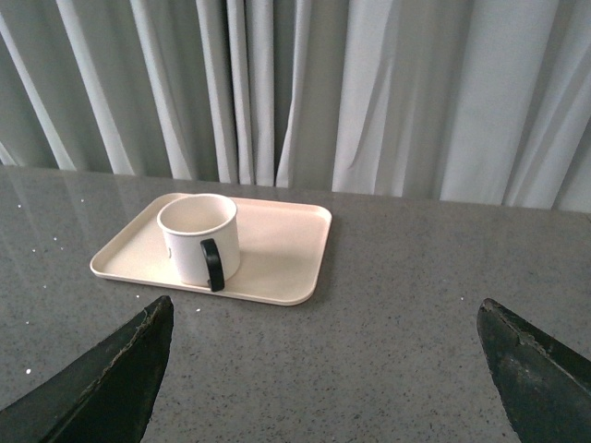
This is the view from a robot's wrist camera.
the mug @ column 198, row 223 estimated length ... 118 mm.
